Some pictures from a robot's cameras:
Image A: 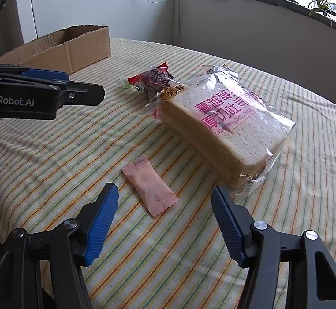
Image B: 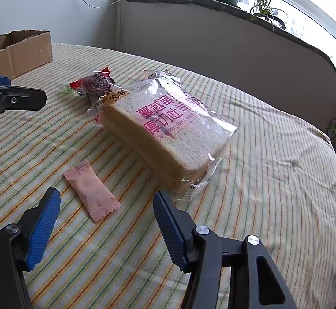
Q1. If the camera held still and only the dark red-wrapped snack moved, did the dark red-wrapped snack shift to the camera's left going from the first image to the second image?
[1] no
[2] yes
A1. 2

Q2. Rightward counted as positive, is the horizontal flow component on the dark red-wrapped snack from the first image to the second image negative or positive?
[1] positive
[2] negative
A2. 2

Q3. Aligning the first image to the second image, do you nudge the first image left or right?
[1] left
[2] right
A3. 1

